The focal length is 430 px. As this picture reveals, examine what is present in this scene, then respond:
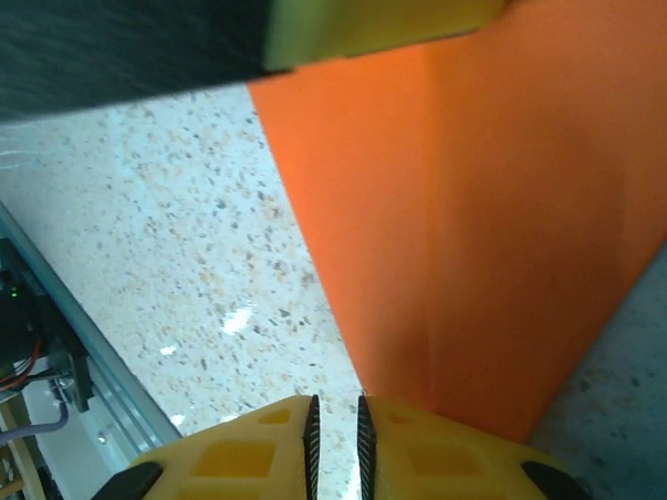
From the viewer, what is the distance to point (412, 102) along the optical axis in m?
0.075

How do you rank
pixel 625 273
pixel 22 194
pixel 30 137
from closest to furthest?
pixel 625 273
pixel 30 137
pixel 22 194

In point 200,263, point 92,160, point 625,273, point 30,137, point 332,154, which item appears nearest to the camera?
point 625,273

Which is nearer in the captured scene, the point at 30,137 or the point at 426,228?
the point at 426,228

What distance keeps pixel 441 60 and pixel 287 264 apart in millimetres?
64

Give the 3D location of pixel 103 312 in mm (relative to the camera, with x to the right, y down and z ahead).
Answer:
(-135, 37, 251)

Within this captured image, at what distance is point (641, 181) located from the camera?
5.6cm

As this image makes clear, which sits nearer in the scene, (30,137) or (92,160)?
(92,160)

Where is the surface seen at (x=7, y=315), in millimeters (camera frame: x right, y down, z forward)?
(-259, 52, 338)

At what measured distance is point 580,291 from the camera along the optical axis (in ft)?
0.211

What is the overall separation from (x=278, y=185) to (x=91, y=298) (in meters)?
0.209

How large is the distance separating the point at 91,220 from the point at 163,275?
0.255ft

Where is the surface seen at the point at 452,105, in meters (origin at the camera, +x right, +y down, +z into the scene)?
(0.019, -0.023, 0.070)

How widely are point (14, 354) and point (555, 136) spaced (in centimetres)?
41.1

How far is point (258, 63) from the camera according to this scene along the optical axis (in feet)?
0.124

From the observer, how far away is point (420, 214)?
80 mm

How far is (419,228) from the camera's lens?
0.080 meters

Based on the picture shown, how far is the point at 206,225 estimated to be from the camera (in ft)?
0.456

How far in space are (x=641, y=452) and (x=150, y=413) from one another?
242 millimetres

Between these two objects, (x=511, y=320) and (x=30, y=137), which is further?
(x=30, y=137)

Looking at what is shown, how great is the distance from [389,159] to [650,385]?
0.178ft

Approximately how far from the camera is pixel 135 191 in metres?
0.172

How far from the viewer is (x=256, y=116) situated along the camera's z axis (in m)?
0.107
